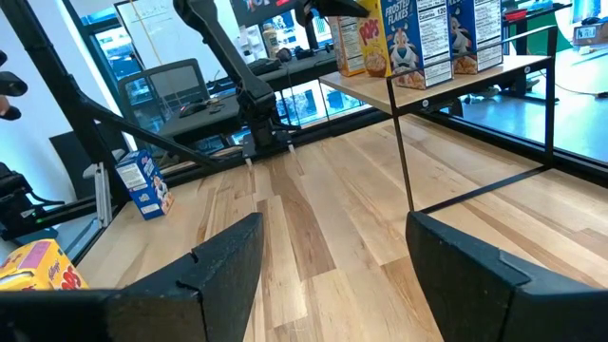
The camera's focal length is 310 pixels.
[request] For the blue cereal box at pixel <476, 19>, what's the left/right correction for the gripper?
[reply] Right 17.5 centimetres
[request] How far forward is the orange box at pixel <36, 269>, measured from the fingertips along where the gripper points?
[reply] 13.0 centimetres
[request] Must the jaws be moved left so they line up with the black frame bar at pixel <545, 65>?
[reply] No
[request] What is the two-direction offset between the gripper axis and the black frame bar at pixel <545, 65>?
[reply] Right 26.0 centimetres, up 4.7 centimetres
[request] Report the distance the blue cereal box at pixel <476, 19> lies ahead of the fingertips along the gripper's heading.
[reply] 28.7 centimetres
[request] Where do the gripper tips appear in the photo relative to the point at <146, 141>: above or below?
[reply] Below
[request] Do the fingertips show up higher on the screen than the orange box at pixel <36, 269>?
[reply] Yes
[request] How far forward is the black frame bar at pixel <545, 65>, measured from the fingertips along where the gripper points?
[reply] 27.9 centimetres
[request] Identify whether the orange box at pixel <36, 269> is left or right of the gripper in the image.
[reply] Left
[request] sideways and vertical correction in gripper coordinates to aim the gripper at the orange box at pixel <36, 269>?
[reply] Left 25.7 centimetres, down 12.3 centimetres
